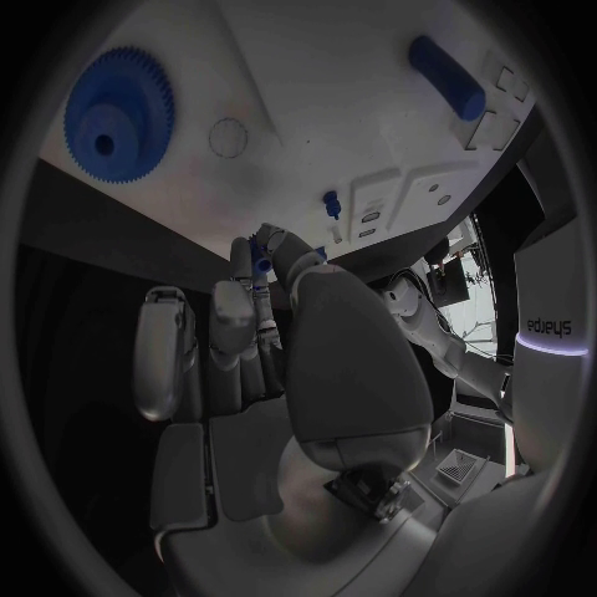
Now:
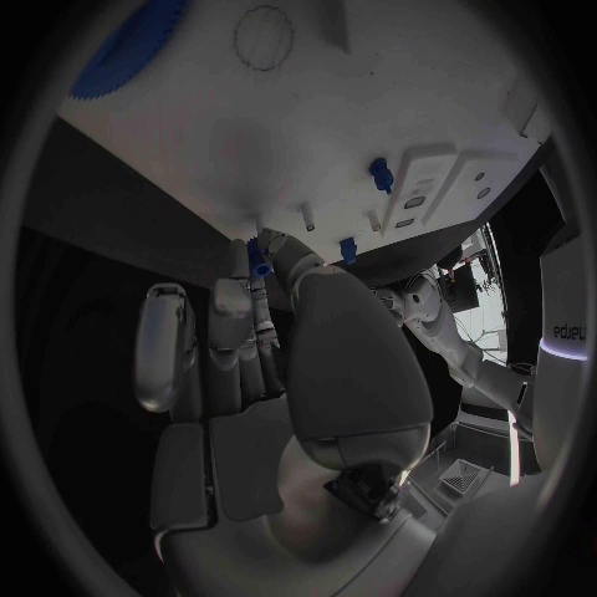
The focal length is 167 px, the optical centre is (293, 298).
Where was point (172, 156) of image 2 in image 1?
[178, 210]
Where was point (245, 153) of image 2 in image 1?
[228, 205]
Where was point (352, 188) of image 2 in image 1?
[312, 214]
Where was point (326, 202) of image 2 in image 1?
[293, 225]
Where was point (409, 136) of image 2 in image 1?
[352, 172]
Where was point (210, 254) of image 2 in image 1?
[207, 267]
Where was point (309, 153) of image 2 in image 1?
[272, 199]
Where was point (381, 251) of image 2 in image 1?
[355, 255]
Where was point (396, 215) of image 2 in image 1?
[355, 229]
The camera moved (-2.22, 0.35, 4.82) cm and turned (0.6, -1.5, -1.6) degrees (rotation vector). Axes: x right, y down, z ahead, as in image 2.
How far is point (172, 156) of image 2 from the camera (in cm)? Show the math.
In image 1: (178, 210)
Lens distortion: too large to triangulate
Depth ≈ 6.3 cm
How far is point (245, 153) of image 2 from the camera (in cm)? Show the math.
In image 1: (228, 205)
Lens distortion: too large to triangulate
Depth ≈ 8.0 cm
